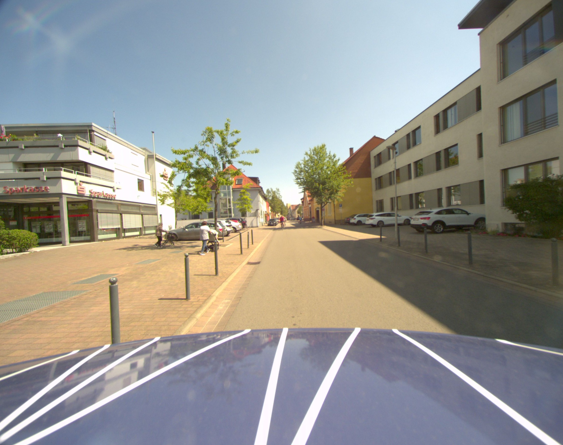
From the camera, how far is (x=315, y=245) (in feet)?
39.3

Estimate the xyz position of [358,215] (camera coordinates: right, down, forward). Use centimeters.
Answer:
(965, -90, 2655)

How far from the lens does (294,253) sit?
9.77 meters

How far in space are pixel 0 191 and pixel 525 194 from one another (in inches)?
1106

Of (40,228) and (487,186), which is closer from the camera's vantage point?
(487,186)

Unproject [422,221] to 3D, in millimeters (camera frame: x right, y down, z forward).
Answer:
(8830, -49, 13137)

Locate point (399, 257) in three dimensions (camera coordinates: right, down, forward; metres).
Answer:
(4.52, 1.34, 8.07)

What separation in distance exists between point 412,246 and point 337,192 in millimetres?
20893

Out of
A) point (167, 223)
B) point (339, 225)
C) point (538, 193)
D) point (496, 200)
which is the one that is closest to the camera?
point (538, 193)

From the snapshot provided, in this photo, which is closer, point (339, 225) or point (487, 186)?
point (487, 186)

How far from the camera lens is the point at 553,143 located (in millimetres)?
8745

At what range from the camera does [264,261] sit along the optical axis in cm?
863

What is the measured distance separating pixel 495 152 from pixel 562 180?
156 inches

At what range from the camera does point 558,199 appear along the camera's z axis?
816 centimetres

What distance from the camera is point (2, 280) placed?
6736 millimetres

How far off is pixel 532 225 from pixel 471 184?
848 centimetres

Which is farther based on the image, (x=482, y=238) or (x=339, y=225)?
(x=339, y=225)

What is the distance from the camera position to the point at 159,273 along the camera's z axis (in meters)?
7.00

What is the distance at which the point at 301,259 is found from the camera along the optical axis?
850cm

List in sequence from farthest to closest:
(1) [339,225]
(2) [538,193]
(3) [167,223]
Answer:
(1) [339,225]
(3) [167,223]
(2) [538,193]

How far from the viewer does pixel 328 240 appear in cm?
1418

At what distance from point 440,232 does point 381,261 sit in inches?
326

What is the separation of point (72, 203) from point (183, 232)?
8.74 m
